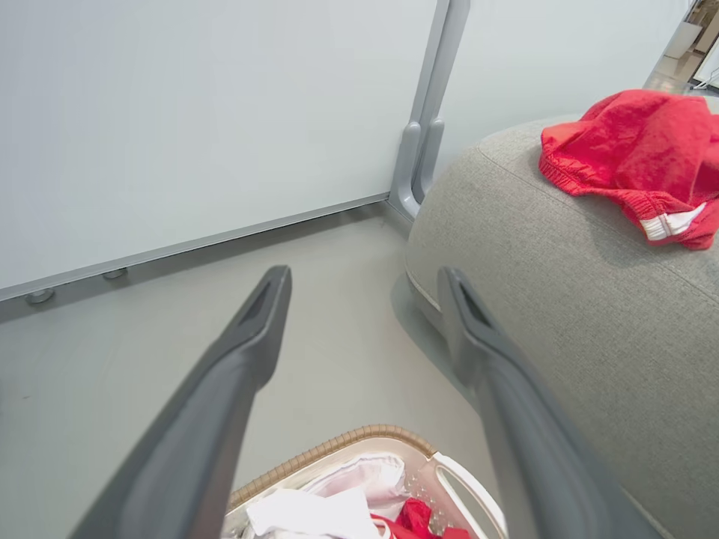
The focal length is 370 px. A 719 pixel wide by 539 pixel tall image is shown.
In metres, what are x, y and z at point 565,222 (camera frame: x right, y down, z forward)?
(0.211, -0.048, 0.370)

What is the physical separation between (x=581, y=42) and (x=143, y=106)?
0.975m

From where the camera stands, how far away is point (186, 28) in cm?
40.1

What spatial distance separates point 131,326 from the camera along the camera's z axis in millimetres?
553

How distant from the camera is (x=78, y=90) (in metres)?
0.381

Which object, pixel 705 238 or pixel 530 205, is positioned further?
pixel 530 205

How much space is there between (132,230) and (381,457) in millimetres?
462

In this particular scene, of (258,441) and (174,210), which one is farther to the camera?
(174,210)

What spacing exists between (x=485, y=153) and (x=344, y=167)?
1.001ft

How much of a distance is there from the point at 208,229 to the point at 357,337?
0.308 metres

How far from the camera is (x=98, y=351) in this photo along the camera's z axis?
1.689 feet

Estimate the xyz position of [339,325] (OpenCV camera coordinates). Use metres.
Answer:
(-0.033, 0.094, 0.617)

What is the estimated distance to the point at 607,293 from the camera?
0.343 m

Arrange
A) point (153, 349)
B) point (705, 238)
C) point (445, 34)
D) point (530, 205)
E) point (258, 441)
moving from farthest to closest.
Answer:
point (445, 34) > point (153, 349) > point (258, 441) > point (530, 205) > point (705, 238)

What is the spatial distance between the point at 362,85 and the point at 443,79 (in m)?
0.192

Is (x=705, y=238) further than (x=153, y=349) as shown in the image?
No

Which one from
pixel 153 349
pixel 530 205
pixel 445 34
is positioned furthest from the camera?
pixel 445 34

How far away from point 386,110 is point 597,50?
2.237 feet

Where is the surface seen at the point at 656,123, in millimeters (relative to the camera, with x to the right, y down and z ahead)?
(278, -136, 329)

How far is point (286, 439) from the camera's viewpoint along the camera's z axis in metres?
0.474

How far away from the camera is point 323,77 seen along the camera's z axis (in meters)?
0.542

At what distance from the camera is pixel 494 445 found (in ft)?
0.238

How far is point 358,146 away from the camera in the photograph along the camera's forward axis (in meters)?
0.670
